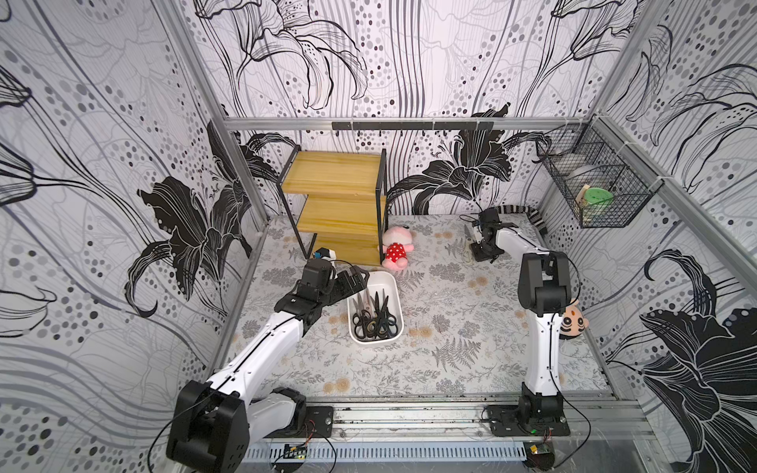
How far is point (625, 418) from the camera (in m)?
0.758
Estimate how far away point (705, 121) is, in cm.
62.0
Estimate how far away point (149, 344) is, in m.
0.688
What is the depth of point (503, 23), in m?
0.751
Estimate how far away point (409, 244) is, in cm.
107.2
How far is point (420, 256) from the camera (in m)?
1.104
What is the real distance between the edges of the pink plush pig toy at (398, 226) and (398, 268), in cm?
16.4
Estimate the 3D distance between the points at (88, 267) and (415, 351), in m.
0.779
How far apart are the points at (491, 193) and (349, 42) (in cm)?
75.7
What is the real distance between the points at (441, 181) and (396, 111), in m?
0.335
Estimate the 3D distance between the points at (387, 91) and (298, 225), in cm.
51.1
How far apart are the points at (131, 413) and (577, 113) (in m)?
1.469
